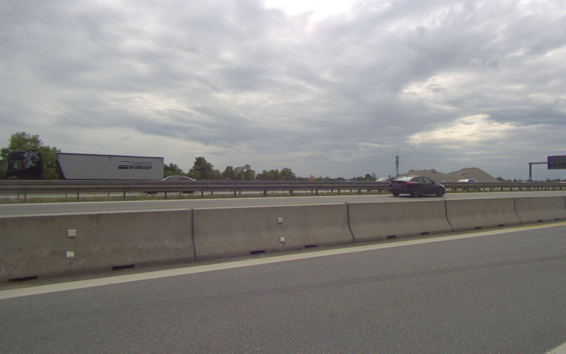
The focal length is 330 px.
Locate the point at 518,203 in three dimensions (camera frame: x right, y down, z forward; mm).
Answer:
(7866, 833, 11323)

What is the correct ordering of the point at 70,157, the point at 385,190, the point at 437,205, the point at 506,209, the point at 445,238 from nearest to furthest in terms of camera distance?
the point at 445,238, the point at 437,205, the point at 506,209, the point at 385,190, the point at 70,157

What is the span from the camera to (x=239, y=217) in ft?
20.0

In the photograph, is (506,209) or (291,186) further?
(291,186)

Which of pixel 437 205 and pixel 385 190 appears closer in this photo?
pixel 437 205

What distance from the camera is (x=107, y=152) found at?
104 ft

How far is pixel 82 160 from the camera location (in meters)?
30.5

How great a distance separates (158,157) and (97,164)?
18.9 feet

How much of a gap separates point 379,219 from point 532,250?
2.95 metres

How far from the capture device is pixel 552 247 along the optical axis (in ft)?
23.1

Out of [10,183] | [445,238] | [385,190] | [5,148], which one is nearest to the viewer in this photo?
[445,238]

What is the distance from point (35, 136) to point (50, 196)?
183 feet

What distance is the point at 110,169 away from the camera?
31.8 meters

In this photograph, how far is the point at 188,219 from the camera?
5.59 meters

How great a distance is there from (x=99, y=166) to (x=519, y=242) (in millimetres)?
33093

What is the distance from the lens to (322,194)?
66.6ft

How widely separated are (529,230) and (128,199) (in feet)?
49.3

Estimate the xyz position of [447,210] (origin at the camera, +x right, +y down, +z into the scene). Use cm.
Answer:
(454, 88, 932)

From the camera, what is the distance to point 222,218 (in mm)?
5950

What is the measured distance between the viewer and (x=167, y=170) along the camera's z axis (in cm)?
3499

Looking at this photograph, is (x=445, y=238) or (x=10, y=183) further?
(x=10, y=183)

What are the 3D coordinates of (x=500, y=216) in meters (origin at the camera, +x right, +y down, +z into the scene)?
(6.75, 1.16, 10.50)

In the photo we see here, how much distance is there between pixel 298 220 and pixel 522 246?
4697mm
